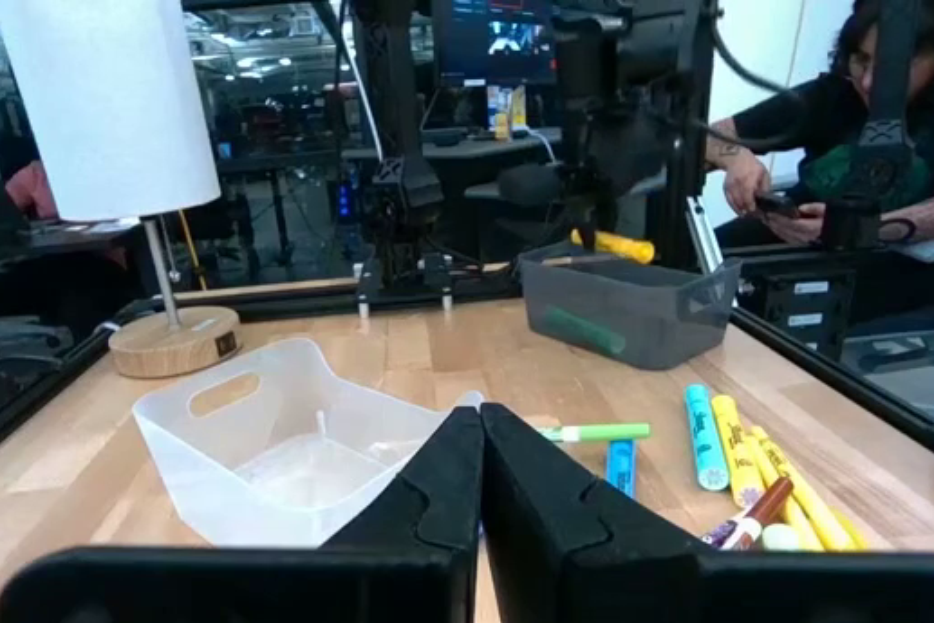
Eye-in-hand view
To place a cup beside the green marker at pixel (x=593, y=432) on the side away from the yellow marker at pixel (x=741, y=468), should it go right or left of the green marker at pixel (x=593, y=432) in the image?
A: right B: left
B
With pixel x increasing to the right, is the yellow highlighter at pixel (x=793, y=513)'s x-coordinate minus the image centre's x negative or positive?
A: positive B: negative
A
Which way, right or left, should a helper shove the green marker at pixel (x=593, y=432), as seen by the camera, so the gap between it and the gripper grows?
A: right B: left
A
Of the left or right border of the picture, which does the yellow highlighter at pixel (x=793, y=513) sit nearer to?
A: right B: left
A
